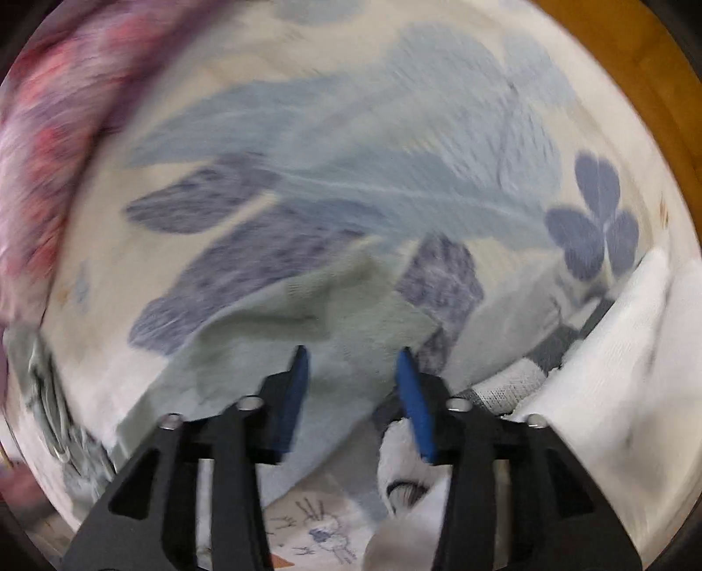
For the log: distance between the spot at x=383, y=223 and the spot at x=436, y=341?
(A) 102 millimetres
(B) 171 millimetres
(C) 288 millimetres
A
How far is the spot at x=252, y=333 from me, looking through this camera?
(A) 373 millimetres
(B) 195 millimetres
B
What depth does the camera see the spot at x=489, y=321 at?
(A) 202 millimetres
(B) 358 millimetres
A
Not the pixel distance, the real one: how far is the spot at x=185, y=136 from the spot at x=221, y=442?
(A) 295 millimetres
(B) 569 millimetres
A
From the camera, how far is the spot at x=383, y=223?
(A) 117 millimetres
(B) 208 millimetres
B
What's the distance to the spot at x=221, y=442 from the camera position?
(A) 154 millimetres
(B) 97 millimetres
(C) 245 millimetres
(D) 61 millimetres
D
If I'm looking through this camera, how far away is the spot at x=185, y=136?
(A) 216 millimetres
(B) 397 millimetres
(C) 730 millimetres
A
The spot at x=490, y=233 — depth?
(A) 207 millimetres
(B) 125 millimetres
A
